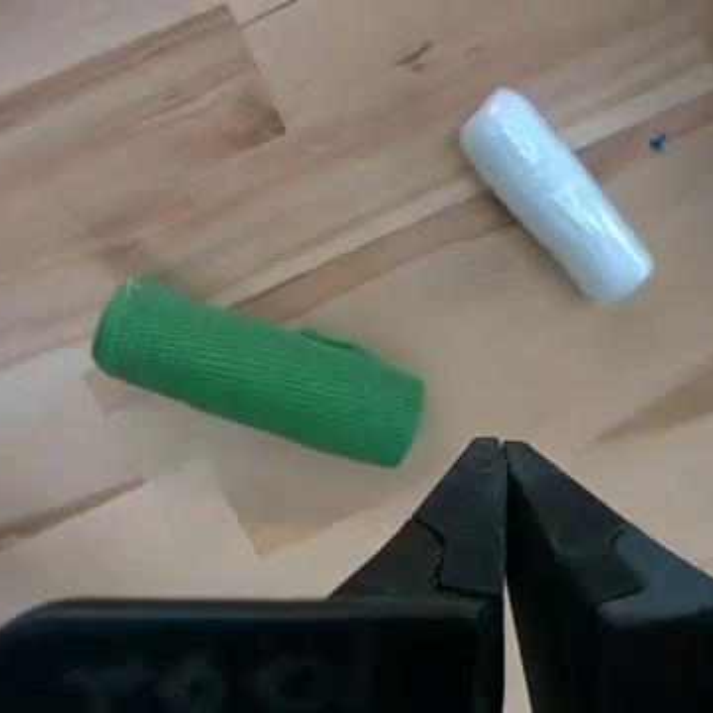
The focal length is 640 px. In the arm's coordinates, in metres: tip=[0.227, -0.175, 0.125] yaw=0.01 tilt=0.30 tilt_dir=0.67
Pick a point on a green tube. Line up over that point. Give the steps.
Green tube: at (256, 373)
Spot straight below the gripper: (397, 362)
Offset right in the picture ≈ -0.046 m
Offset up in the picture ≈ 0.000 m
Picture right, in the arm's axes = (cos(yaw), sin(yaw)) = (cos(0.01), sin(0.01)) = (1.000, 0.010)
Picture up, in the arm's axes = (-sin(yaw), cos(yaw)) = (-0.010, 1.000)
Move = offset right × picture right + offset up × picture up = -0.046 × (1.000, 0.010) + 0.000 × (-0.010, 1.000) = (-0.046, 0.000) m
Goal = tip + move = (0.227, -0.175) + (-0.046, 0.000) = (0.181, -0.175) m
Distance to move = √((-0.046)² + 0.000²) = 0.046 m
Lined up before moving (within 0.02 m)? 0.046 ≥ 0.02, so no
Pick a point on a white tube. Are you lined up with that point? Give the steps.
White tube: at (557, 195)
Spot straight below the gripper: (397, 362)
Offset right in the picture ≈ 0.052 m
Offset up in the picture ≈ 0.055 m
Picture right, in the arm's axes = (cos(yaw), sin(yaw)) = (cos(0.01), sin(0.01)) = (1.000, 0.010)
Picture up, in the arm's axes = (-sin(yaw), cos(yaw)) = (-0.010, 1.000)
Move = offset right × picture right + offset up × picture up = 0.052 × (1.000, 0.010) + 0.055 × (-0.010, 1.000) = (0.051, 0.056) m
Goal = tip + move = (0.227, -0.175) + (0.051, 0.056) = (0.278, -0.119) m
Distance to move = √(0.051² + 0.056²) = 0.076 m
Lined up (within 0.02 m)? 0.076 ≥ 0.02, so no
